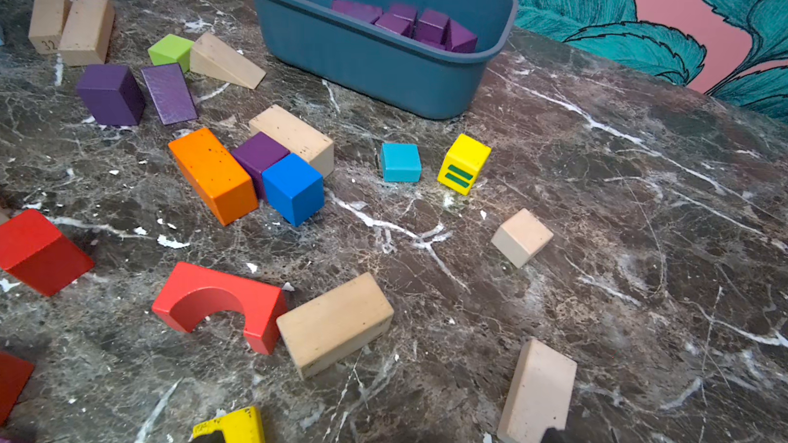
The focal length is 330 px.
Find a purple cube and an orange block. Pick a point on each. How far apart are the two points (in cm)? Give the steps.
Purple cube: pixel (260, 152), depth ≈ 23.4 cm
Orange block: pixel (208, 164), depth ≈ 22.3 cm
Gap across the image ≈ 3.3 cm
Depth gap = 23.4 - 22.3 = 1.1 cm
Distance = sqrt(gap across the image^2 + depth gap^2) = sqrt(3.3^2 + 1.1^2) = 3.5 cm
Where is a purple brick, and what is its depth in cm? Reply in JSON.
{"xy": [163, 77], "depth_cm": 26.8}
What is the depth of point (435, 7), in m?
0.366
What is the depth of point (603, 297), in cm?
24.3
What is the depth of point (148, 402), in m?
0.176
